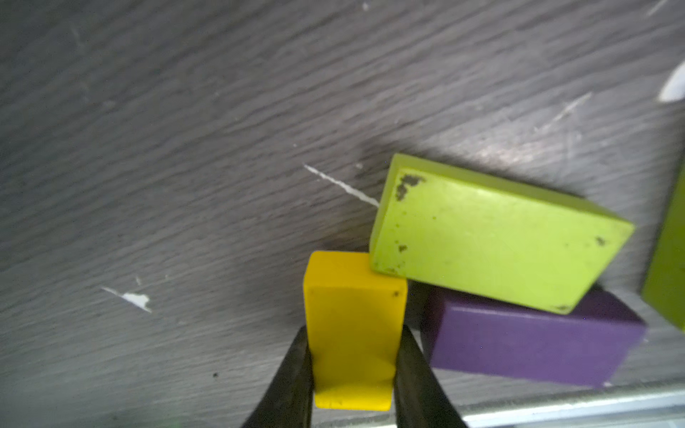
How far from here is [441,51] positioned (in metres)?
0.059

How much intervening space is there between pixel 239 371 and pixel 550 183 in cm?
14.6

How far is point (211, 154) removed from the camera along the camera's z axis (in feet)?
0.240

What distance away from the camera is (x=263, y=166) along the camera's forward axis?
0.073 m

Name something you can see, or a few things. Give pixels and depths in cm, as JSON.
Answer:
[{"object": "yellow block", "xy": [354, 296], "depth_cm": 6.7}, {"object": "purple block", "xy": [533, 341], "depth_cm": 7.5}, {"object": "lime block", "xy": [496, 237], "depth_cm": 6.1}]

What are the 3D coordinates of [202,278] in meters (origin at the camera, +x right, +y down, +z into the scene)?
(-0.058, 0.026, 0.093)

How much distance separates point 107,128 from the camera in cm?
7.2

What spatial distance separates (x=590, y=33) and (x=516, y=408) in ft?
0.457

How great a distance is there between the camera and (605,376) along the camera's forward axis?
79mm

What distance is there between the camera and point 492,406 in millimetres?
113

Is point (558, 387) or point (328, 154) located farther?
point (558, 387)

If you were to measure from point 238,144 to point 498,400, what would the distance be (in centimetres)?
15.0

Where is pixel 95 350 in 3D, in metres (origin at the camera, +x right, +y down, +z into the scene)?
(-0.124, 0.066, 0.117)

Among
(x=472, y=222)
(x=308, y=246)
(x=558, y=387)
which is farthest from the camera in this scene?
(x=558, y=387)

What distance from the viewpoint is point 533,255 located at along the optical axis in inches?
2.47

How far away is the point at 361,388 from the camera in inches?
3.22

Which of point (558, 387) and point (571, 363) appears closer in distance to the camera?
point (571, 363)

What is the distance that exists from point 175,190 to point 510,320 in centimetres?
11.3
